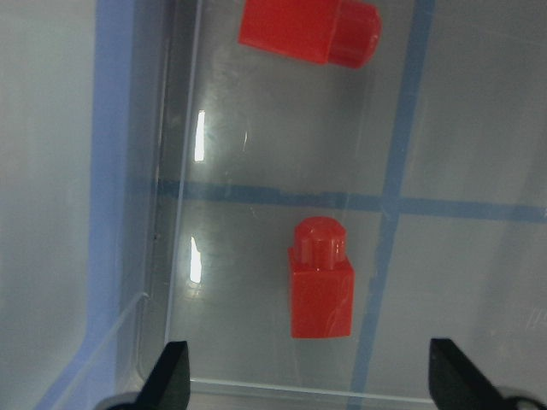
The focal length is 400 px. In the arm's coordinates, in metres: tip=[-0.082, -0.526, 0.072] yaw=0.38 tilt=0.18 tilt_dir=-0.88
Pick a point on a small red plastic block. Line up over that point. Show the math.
Small red plastic block: at (320, 291)
Where the gripper would land: (297, 302)
Offset right in the picture ≈ 0.011 m
Offset up in the picture ≈ 0.005 m
Picture right, in the arm's axes = (cos(yaw), sin(yaw)) = (cos(0.38), sin(0.38)) = (0.929, 0.371)
Picture up, in the arm's axes = (-sin(yaw), cos(yaw)) = (-0.371, 0.929)
Move = offset right × picture right + offset up × picture up = 0.011 × (0.929, 0.371) + 0.005 × (-0.371, 0.929) = (0.008, 0.009) m
Target = tip + move = (-0.082, -0.526) + (0.008, 0.009) = (-0.074, -0.517) m
Distance to move = √(0.008² + 0.009²) = 0.012 m
Lined up before the move (within 0.02 m)? 0.012 < 0.02, so yes
